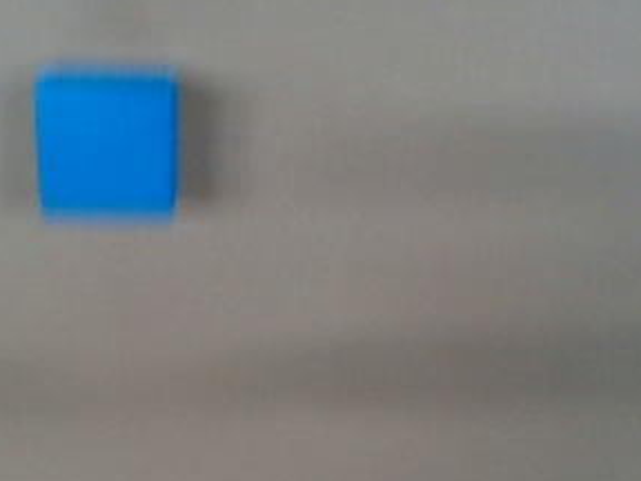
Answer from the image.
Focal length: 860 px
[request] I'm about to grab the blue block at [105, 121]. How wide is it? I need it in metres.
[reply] 0.048
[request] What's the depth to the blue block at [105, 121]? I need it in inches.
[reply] 11.9
